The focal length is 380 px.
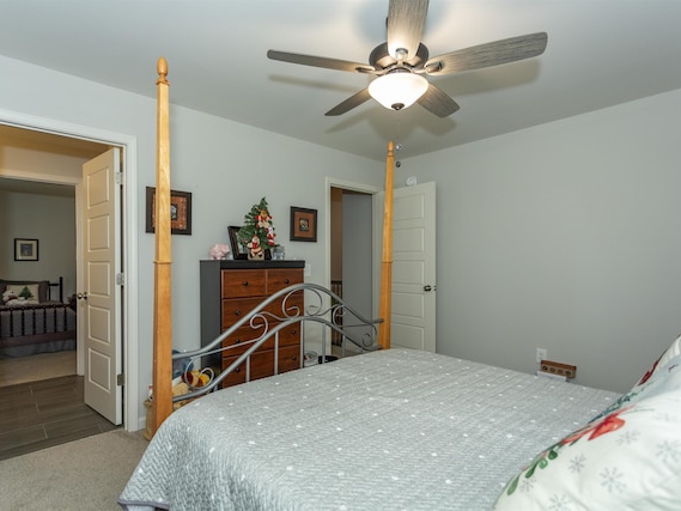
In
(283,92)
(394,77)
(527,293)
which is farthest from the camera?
(527,293)

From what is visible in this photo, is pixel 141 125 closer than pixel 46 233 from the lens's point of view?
Yes

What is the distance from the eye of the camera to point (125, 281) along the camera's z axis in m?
2.76

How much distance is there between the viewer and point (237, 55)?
225 centimetres

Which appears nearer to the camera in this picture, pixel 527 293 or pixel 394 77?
pixel 394 77

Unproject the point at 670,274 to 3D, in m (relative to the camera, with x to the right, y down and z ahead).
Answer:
(2.41, 0.14, 2.80)

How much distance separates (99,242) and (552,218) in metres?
3.86

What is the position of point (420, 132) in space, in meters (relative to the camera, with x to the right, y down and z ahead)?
(0.76, -1.17, 3.61)

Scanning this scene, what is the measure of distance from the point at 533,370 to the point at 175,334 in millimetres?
3129

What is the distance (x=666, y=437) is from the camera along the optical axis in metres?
0.61

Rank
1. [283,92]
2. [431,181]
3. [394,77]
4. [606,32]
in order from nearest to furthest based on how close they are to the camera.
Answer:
[394,77] → [606,32] → [283,92] → [431,181]

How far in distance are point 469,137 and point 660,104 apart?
4.66 feet

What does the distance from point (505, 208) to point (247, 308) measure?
8.49ft

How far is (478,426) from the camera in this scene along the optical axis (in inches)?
50.1

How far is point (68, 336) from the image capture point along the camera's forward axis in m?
5.28

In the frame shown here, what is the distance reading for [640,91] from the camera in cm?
278

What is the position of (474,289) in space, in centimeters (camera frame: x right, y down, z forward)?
(137, 34, 390)

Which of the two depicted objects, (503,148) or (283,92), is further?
(503,148)

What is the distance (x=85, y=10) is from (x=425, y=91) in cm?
172

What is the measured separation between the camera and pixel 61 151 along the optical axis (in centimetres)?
378

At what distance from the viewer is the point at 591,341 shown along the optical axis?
3.14m

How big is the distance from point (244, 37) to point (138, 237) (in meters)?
1.62

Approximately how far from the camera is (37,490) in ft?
6.71
